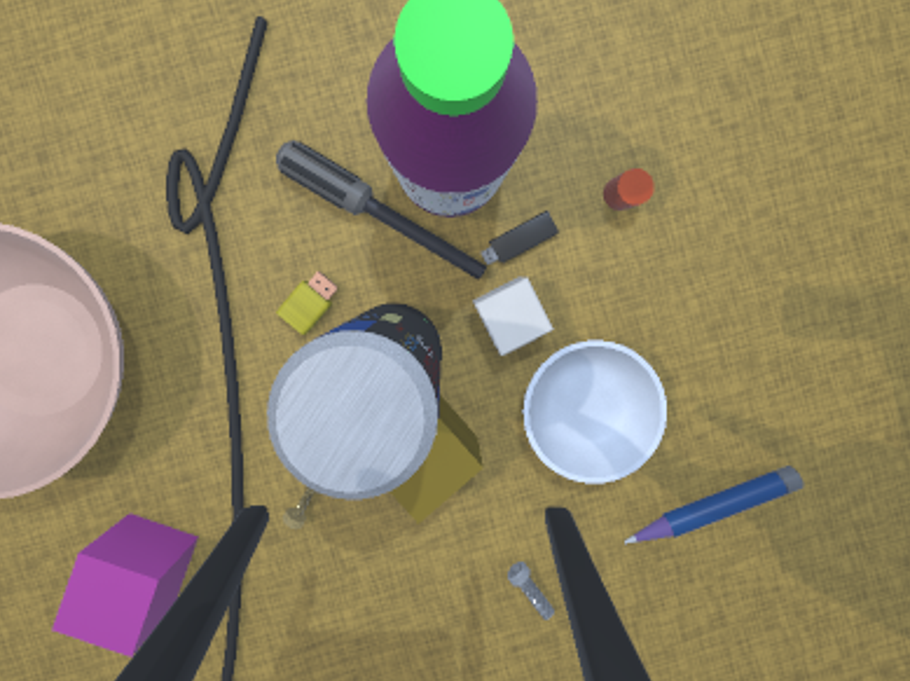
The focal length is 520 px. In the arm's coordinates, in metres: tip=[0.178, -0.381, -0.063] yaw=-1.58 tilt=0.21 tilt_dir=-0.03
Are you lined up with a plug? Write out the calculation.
Plug: at (307, 303)
Going straight down, the gripper lands at: (415, 462)
Gap right in the picture ~ -0.066 m
Gap up in the picture ~ 0.040 m
Picture right, in the arm's axes = (cos(yaw), sin(yaw)) = (cos(-1.58), sin(-1.58)) = (-0.009, -1.000)
Picture up, in the arm's axes = (-sin(yaw), cos(yaw)) = (1.000, -0.009)
Move = gap right * picture right + gap up * picture up = -0.066 * (-0.009, -1.000) + 0.040 * (1.000, -0.009) = (0.041, 0.066) m
Target = tip + move = (0.178, -0.381) + (0.041, 0.066) = (0.219, -0.315) m
Length of the move = sqrt(0.041**2 + 0.066**2) = 0.078 m
Lined up (within 0.02 m)? 0.078 >= 0.02, so no
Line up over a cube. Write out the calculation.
Cube: at (513, 314)
Going straight down, the gripper lands at: (415, 462)
Gap right in the picture ~ 0.043 m
Gap up in the picture ~ 0.036 m
Picture right, in the arm's axes = (cos(yaw), sin(yaw)) = (cos(-1.58), sin(-1.58)) = (-0.009, -1.000)
Picture up, in the arm's axes = (-sin(yaw), cos(yaw)) = (1.000, -0.009)
Move = gap right * picture right + gap up * picture up = 0.043 * (-0.009, -1.000) + 0.036 * (1.000, -0.009) = (0.036, -0.043) m
Target = tip + move = (0.178, -0.381) + (0.036, -0.043) = (0.214, -0.424) m
Length of the move = sqrt(0.036**2 + (-0.043)**2) = 0.056 m
Lined up before the move (within 0.02 m)? 0.056 >= 0.02, so no
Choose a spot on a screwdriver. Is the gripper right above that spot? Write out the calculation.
Screwdriver: at (361, 200)
Going straight down, the gripper lands at: (415, 462)
Gap right in the picture ~ -0.036 m
Gap up in the picture ~ 0.095 m
Picture right, in the arm's axes = (cos(yaw), sin(yaw)) = (cos(-1.58), sin(-1.58)) = (-0.009, -1.000)
Picture up, in the arm's axes = (-sin(yaw), cos(yaw)) = (1.000, -0.009)
Move = gap right * picture right + gap up * picture up = -0.036 * (-0.009, -1.000) + 0.095 * (1.000, -0.009) = (0.095, 0.035) m
Target = tip + move = (0.178, -0.381) + (0.095, 0.035) = (0.273, -0.346) m
Length of the move = sqrt(0.095**2 + 0.035**2) = 0.101 m
Lined up (within 0.02 m)? 0.101 >= 0.02, so no
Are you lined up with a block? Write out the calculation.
Block: at (440, 466)
Going straight down, the gripper lands at: (415, 462)
Gap right in the picture ~ 0.006 m
Gap up in the picture ~ -0.036 m
Picture right, in the arm's axes = (cos(yaw), sin(yaw)) = (cos(-1.58), sin(-1.58)) = (-0.009, -1.000)
Picture up, in the arm's axes = (-sin(yaw), cos(yaw)) = (1.000, -0.009)
Move = gap right * picture right + gap up * picture up = 0.006 * (-0.009, -1.000) + (-0.036) * (1.000, -0.009) = (-0.036, -0.006) m
Target = tip + move = (0.178, -0.381) + (-0.036, -0.006) = (0.142, -0.387) m
Length of the move = sqrt((-0.036)**2 + (-0.006)**2) = 0.036 m
Lined up (within 0.02 m)? 0.036 >= 0.02, so no
